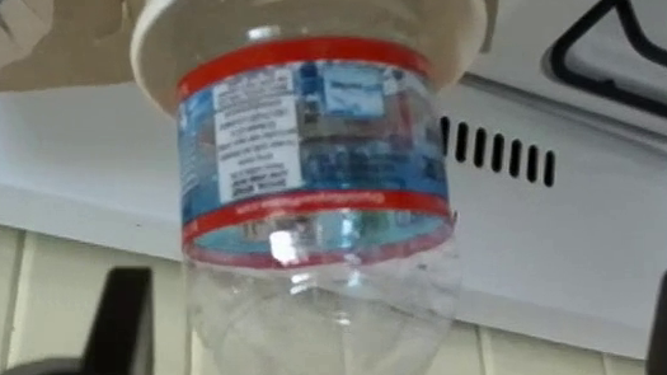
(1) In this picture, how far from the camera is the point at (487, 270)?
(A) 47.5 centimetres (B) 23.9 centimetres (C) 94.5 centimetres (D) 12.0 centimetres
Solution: A
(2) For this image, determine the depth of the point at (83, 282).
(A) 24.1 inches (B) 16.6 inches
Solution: B
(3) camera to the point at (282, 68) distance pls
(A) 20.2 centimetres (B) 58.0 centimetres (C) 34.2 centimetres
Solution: A
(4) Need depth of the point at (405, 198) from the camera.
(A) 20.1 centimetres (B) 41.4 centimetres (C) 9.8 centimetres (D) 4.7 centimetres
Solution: A
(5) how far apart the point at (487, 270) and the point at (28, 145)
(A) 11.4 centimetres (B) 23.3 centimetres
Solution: B
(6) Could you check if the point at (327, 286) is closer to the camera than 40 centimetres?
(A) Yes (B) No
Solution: A
